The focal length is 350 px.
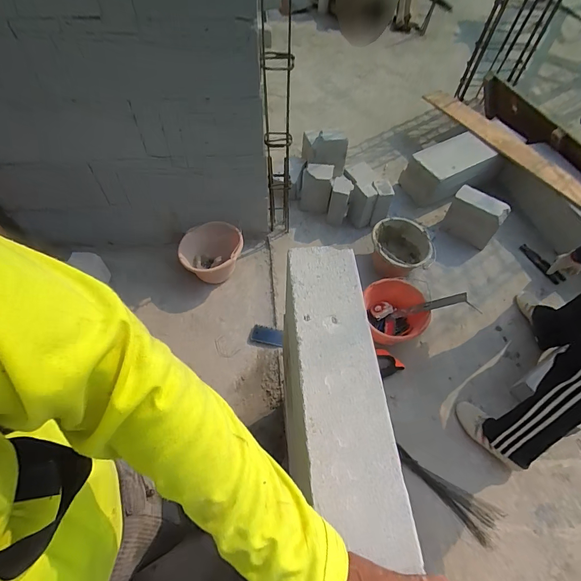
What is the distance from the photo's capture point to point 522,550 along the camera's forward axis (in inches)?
40.87

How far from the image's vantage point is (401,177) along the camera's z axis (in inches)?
68.28

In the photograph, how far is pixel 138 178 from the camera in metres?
1.391

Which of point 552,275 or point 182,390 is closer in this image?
point 182,390

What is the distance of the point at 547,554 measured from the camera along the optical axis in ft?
3.389

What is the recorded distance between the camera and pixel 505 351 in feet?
4.514

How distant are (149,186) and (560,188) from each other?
172.5cm

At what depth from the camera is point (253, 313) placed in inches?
56.70

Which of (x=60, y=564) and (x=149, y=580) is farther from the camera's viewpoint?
(x=149, y=580)

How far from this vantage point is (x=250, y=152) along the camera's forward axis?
4.213 ft

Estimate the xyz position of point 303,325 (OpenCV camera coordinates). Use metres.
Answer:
(0.016, 0.045, 0.453)

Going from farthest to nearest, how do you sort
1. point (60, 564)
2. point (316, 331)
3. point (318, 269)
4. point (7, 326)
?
1. point (318, 269)
2. point (316, 331)
3. point (60, 564)
4. point (7, 326)

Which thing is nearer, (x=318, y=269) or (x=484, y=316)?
(x=318, y=269)

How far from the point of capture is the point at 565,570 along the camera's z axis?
3.329 ft

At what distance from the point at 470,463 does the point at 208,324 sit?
104.6 cm

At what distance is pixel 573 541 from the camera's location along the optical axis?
105.6cm

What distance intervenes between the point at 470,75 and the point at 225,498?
2592mm

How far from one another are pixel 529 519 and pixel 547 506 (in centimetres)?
7.8

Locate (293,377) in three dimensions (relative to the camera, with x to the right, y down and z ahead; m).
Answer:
(0.006, 0.149, 0.607)

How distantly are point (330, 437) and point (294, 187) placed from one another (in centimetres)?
143.1

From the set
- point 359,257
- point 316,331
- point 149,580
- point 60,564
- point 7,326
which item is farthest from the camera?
point 359,257

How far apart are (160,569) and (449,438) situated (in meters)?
0.966

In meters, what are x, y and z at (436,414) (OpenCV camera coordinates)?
(0.515, 0.438, 1.247)
